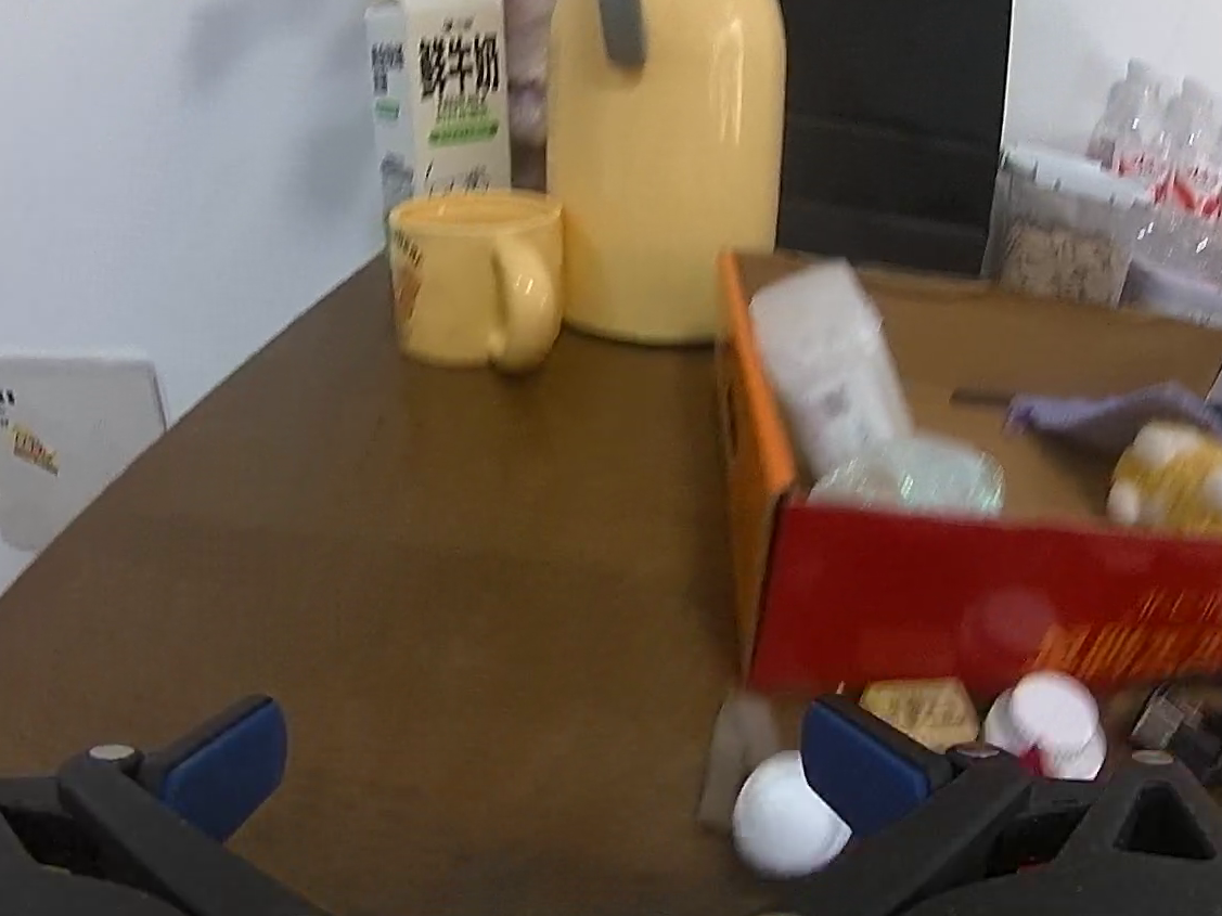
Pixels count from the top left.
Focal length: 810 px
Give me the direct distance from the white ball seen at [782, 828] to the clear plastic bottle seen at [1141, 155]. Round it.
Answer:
64 centimetres.
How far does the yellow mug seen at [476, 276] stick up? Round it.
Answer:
8 centimetres.
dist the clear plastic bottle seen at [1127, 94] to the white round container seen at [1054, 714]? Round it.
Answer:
61 centimetres.
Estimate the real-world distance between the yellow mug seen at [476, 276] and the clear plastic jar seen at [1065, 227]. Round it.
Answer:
42 centimetres.
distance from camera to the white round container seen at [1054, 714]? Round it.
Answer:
19 centimetres.
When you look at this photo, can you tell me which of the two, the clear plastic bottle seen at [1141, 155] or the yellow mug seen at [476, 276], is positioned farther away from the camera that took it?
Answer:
The clear plastic bottle.
